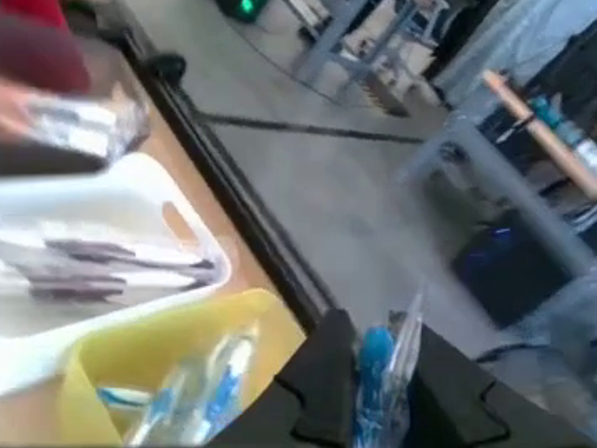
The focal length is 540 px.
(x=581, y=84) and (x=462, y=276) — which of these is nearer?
(x=462, y=276)

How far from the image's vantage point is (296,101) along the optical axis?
3.24 meters

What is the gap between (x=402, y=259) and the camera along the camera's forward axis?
2670 mm

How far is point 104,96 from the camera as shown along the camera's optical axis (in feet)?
1.82

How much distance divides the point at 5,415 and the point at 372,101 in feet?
13.03

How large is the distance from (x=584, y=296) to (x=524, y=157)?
818 millimetres

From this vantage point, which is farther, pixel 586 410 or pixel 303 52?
pixel 303 52

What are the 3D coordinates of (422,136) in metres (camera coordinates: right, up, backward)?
(0.971, 0.684, -4.250)

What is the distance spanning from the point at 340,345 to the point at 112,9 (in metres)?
0.77

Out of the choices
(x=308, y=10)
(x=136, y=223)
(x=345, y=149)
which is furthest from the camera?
(x=308, y=10)

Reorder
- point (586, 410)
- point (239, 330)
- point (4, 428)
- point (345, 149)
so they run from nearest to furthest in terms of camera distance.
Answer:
point (4, 428)
point (239, 330)
point (586, 410)
point (345, 149)

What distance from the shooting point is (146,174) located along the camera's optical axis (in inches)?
18.35

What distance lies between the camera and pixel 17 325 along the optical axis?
380 millimetres

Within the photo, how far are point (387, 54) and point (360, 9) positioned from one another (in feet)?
2.89

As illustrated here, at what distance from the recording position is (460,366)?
7.9 cm

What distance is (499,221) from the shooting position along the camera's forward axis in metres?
2.77

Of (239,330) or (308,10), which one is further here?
(308,10)

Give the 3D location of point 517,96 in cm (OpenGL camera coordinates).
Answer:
(113.9, 66.3, -280.0)

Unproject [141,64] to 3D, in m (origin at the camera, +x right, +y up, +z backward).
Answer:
(-0.196, 0.200, -0.698)

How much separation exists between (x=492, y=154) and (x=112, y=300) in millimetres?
2836

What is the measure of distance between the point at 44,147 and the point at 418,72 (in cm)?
510.9

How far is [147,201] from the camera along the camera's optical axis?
47.4 cm

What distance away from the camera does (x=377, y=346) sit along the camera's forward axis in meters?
0.09
